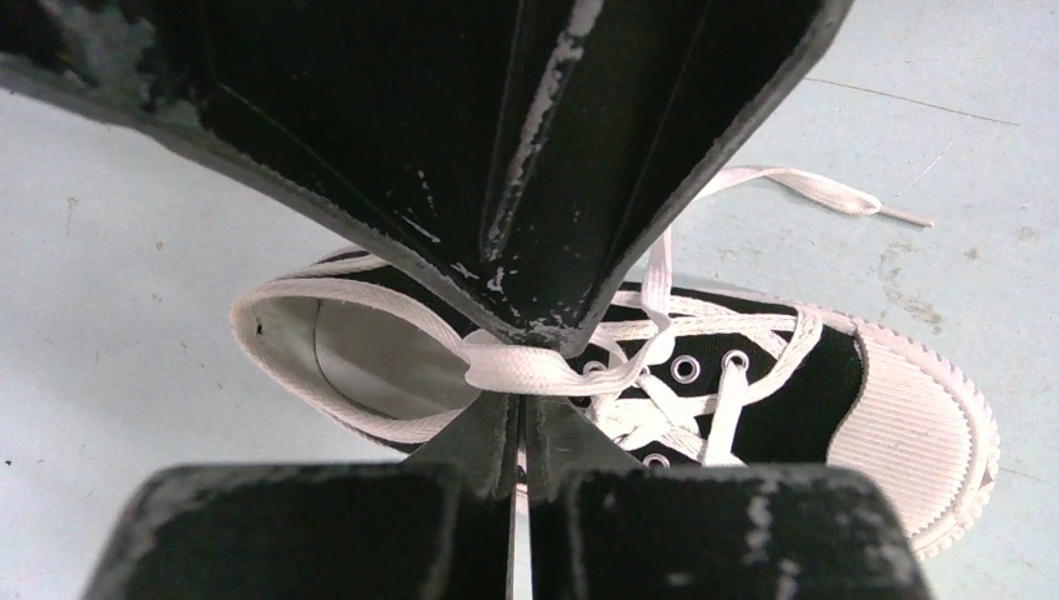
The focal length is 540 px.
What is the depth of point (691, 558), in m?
0.031
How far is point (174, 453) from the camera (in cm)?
27.9
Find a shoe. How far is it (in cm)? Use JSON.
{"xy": [722, 375], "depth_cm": 16.3}
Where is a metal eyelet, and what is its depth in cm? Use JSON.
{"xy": [686, 375], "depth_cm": 16.4}
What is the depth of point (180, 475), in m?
0.034
